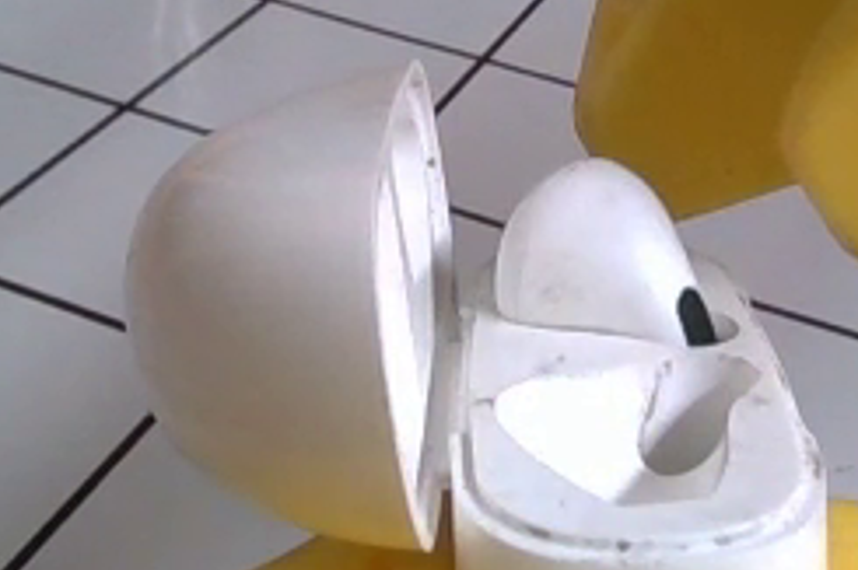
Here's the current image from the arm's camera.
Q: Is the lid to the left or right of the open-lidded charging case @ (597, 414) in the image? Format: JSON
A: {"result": "left"}
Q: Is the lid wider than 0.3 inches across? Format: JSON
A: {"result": true}
